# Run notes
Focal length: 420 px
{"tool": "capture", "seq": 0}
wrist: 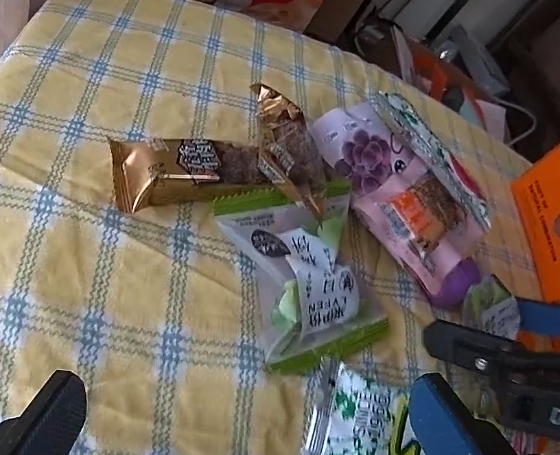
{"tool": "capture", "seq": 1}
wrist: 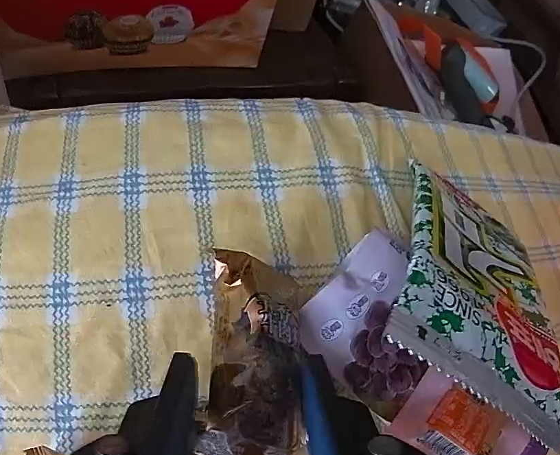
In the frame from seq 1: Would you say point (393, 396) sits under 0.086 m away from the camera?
No.

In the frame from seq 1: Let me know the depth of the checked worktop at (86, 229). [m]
Looks like 0.156 m.

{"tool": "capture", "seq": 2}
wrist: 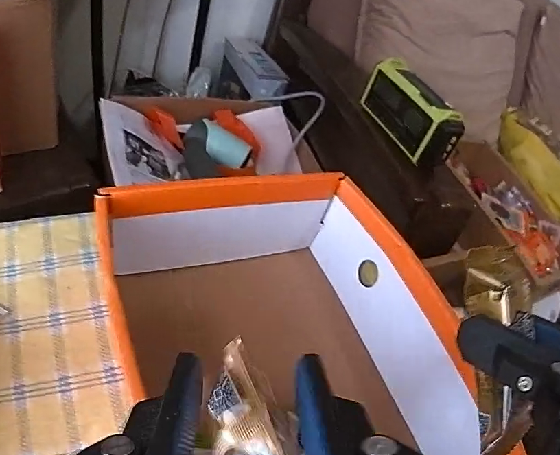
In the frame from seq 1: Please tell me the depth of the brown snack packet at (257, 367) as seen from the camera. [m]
0.112 m, roughly.

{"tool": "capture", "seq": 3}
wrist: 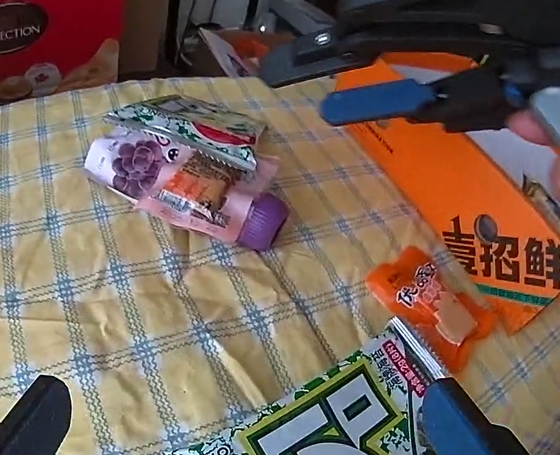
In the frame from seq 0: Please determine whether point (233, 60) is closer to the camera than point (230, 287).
No.

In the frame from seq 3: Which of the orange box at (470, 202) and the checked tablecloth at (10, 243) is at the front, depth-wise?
The checked tablecloth sits closer.

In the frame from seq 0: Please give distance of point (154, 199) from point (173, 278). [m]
The distance is about 0.033 m.

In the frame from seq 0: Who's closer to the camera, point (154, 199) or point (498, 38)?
The nearer one is point (154, 199).

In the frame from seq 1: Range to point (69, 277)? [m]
That's 0.145 m.

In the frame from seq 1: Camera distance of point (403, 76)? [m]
Roughly 0.490 m from the viewpoint.

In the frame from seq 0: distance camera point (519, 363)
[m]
Roughly 0.143 m from the viewpoint.

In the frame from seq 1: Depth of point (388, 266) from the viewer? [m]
Depth: 0.146 m.

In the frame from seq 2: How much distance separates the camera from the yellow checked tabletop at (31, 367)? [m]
I'd say 0.215 m.

